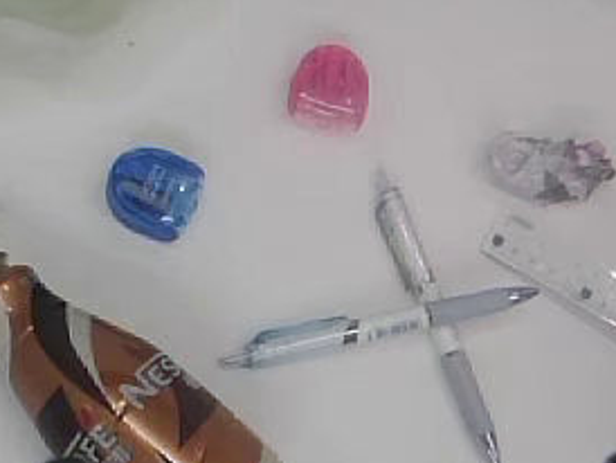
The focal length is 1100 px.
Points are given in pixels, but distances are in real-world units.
Query: Find the distance between point <232, 255> and point <583, 187>.
Result: Looks like 17.9 centimeters.
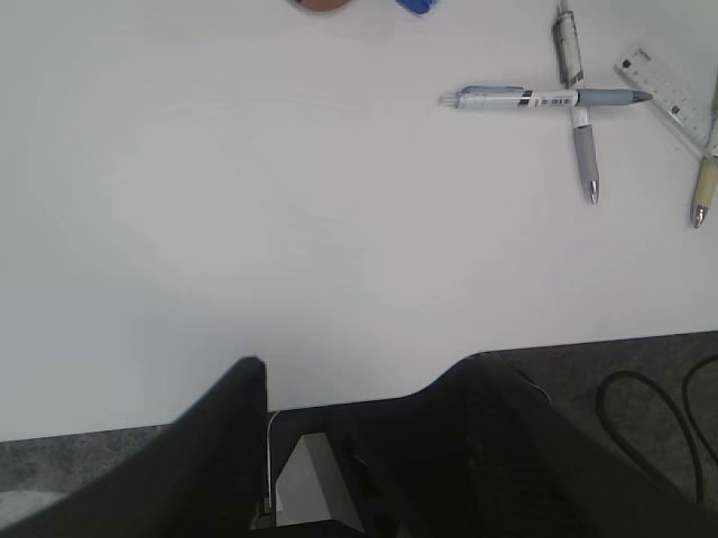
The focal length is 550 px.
Query: Find the distance between point <143, 371> and point <494, 407>.
Result: Looks like 27.4 centimeters.
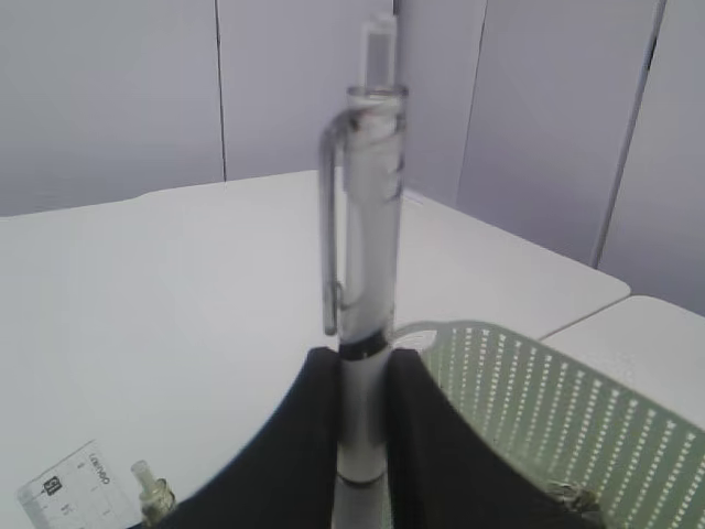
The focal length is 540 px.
Query: Find the distance between point <54, 182> and point <635, 399>.
Result: Looks like 79.2 centimeters.
